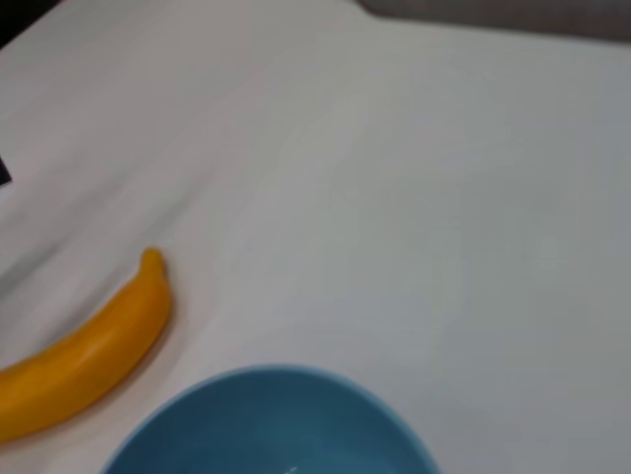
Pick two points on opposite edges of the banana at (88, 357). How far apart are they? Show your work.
Real span ~ 3.9 cm
Edge pixels: (70, 334), (112, 386)
Span in pixels = sqrt((112 - 70)**2 + (386 - 334)**2) = 67 px
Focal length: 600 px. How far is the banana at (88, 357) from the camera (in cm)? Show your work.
Distance = focal length * real span / span in pixels = 600 * 3.9 / 67 = 34.9 cm
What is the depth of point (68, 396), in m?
0.335
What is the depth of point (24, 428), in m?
0.332
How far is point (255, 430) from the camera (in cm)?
27.7
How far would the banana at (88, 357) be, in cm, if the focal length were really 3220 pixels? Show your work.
Distance = focal length * real span / span in pixels = 3220 * 3.9 / 67 = 187.4 cm
